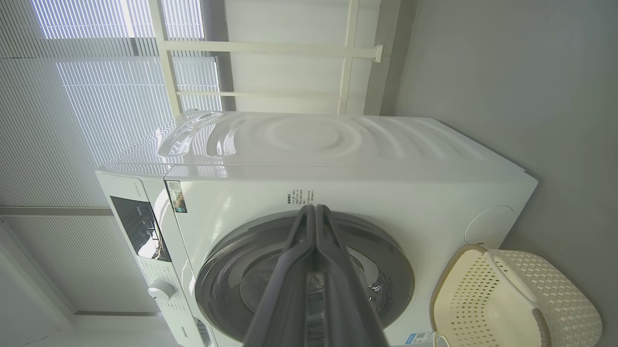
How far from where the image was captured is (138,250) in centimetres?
49.0

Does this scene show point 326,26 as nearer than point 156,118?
Yes

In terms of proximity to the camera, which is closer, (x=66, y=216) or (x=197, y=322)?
(x=197, y=322)

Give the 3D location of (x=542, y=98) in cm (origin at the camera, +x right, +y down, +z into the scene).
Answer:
(47.4, -18.7, 45.0)

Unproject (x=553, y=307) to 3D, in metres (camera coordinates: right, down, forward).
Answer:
(0.375, 0.175, 0.334)

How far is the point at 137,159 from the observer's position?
1.433 feet

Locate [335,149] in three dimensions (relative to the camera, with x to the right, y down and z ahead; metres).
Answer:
(0.064, -0.093, 0.523)

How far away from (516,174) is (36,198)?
2.568 meters

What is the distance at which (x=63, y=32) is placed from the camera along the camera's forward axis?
1.164m

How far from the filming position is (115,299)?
2026 millimetres

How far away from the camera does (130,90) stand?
1.307 meters

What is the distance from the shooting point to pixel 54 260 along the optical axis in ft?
5.998

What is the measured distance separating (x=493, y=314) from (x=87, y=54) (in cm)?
204.1

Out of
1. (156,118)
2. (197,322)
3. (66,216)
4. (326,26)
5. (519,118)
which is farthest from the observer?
(66,216)

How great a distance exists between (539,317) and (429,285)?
266 millimetres

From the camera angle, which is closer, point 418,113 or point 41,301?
point 418,113

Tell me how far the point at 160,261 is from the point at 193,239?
4.40 inches

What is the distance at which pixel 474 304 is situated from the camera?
1.900 ft

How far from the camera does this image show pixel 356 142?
0.568 meters

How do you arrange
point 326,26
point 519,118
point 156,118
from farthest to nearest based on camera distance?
1. point 156,118
2. point 326,26
3. point 519,118

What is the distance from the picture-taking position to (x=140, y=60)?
4.072ft

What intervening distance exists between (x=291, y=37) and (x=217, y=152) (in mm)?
989

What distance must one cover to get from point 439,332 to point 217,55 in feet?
4.807
